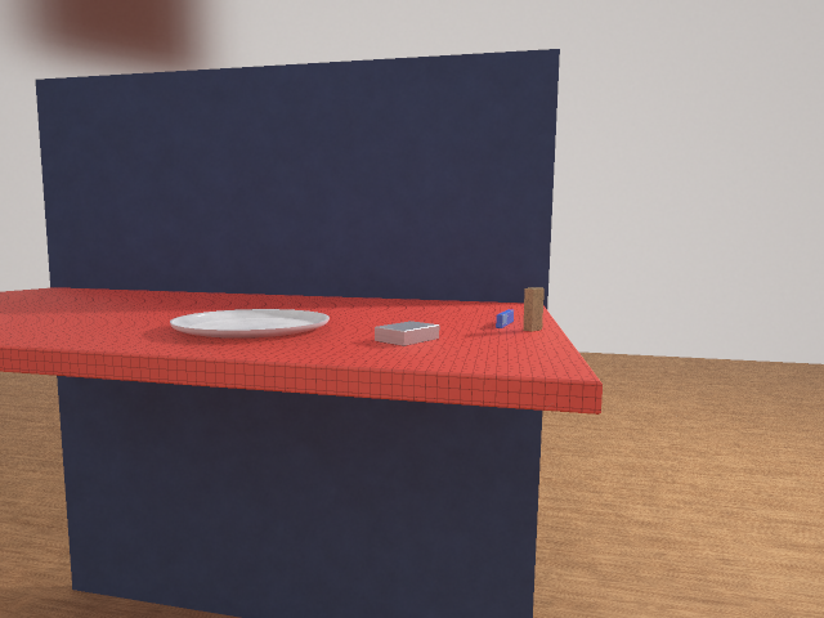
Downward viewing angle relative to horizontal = 7°
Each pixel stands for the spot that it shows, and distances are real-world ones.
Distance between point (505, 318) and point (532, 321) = 5 cm
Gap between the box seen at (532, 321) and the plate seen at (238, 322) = 28 cm
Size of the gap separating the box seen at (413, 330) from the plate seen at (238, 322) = 9 cm
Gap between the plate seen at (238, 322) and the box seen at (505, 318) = 24 cm
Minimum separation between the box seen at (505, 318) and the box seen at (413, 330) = 13 cm
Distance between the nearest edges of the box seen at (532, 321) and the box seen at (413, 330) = 15 cm
